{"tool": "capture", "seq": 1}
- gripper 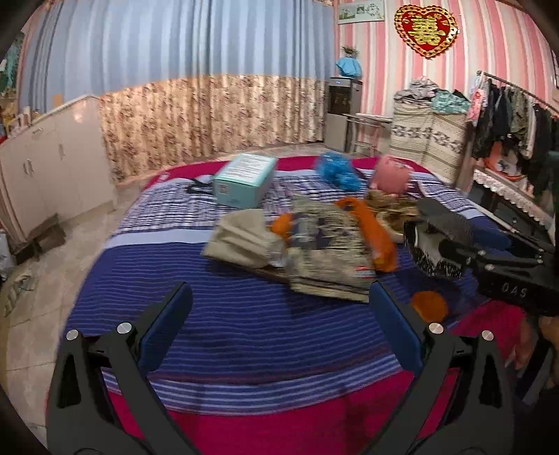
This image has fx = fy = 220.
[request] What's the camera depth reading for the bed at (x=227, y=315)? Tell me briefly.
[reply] The camera is 17.4 centimetres from the bed at (x=227, y=315).
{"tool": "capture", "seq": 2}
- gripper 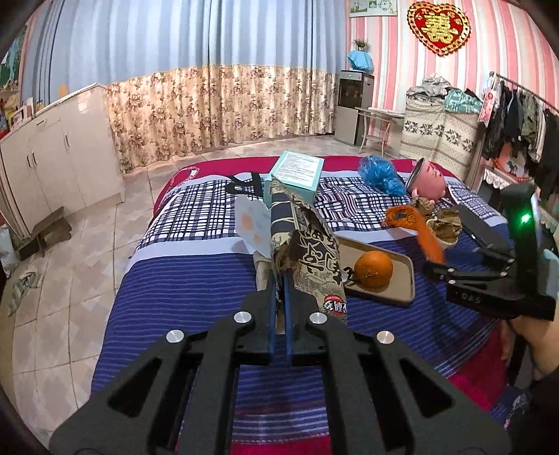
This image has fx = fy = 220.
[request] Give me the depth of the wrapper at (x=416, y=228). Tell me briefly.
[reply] I'd say 23.4 centimetres.
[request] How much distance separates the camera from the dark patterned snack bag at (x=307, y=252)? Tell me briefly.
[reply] About 14.6 centimetres from the camera.
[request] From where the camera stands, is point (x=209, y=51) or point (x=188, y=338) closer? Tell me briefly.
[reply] Point (x=188, y=338) is closer to the camera.
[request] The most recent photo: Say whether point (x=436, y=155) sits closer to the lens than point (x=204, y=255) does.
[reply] Nope.
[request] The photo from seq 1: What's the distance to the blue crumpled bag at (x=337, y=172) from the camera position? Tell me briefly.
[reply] Roughly 36.2 centimetres.
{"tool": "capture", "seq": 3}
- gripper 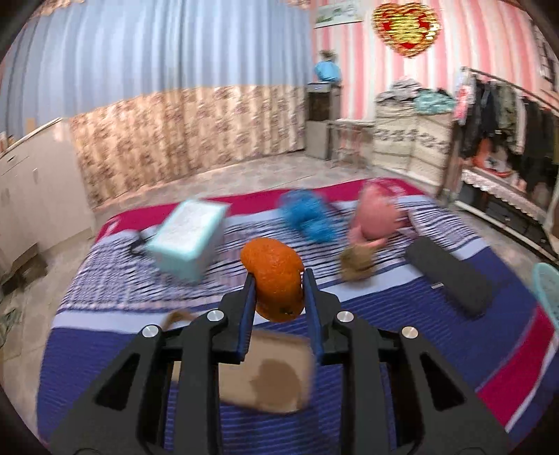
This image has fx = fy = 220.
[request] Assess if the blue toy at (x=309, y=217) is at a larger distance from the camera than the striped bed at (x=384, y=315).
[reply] Yep.
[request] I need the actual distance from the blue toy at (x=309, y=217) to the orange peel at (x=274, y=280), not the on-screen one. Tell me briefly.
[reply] It comes to 18.7 centimetres.
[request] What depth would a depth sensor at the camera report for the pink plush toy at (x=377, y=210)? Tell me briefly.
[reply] I'd say 27.4 centimetres.
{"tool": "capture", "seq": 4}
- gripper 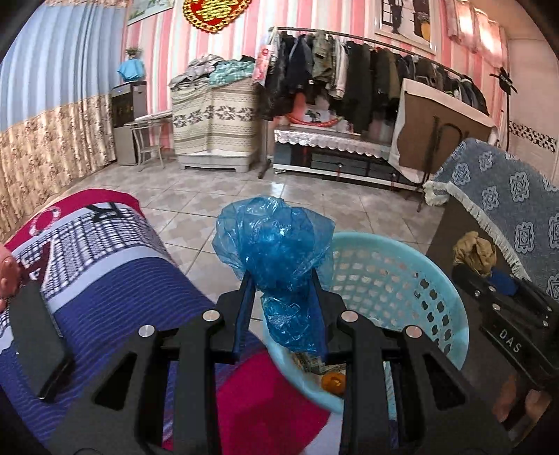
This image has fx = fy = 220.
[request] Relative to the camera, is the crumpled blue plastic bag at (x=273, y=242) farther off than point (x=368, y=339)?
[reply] Yep.
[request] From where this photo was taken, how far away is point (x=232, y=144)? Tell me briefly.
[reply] Close to 172.6 centimetres.
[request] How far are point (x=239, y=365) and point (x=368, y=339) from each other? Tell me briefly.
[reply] About 12.1 centimetres, straight-line.
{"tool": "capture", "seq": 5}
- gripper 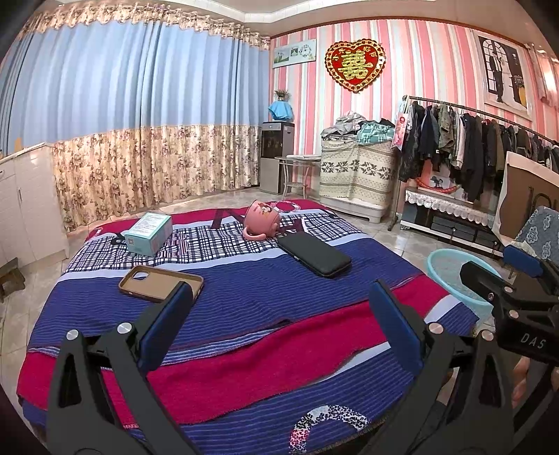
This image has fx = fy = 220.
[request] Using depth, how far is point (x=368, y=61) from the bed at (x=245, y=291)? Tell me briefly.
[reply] Straight line: 286.5 centimetres.
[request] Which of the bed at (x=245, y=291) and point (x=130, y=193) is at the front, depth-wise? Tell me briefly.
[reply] The bed at (x=245, y=291), I think.
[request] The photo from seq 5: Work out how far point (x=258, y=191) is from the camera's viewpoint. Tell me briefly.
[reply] 304.4 centimetres, roughly.
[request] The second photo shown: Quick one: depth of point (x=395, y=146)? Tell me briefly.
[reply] 218.0 centimetres, roughly.
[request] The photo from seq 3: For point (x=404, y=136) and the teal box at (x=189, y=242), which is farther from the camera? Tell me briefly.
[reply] Point (x=404, y=136) is further.
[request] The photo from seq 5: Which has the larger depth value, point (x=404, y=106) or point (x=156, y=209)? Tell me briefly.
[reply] Point (x=156, y=209) is farther.
